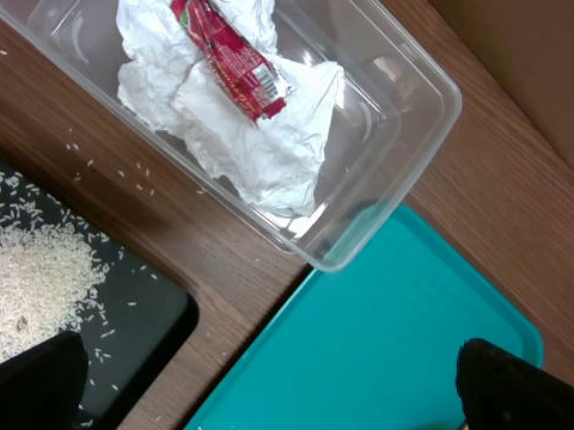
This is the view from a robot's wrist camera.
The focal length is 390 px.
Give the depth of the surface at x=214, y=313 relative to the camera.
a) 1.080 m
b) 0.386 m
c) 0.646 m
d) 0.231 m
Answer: b) 0.386 m
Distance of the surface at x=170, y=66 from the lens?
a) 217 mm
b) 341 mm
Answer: b) 341 mm
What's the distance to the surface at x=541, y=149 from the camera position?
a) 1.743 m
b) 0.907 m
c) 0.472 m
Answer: c) 0.472 m
